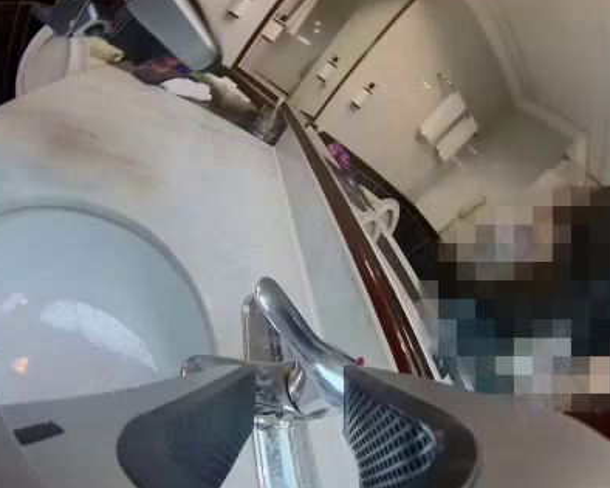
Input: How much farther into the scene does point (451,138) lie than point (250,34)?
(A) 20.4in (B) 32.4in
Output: A
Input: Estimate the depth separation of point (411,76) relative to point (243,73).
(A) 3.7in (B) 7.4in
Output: B
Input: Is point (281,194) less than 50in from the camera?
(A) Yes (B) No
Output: A
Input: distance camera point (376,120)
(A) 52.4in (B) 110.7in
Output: A
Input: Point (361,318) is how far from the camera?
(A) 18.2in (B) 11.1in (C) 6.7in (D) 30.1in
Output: B
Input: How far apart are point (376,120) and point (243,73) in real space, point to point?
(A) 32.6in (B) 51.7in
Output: A
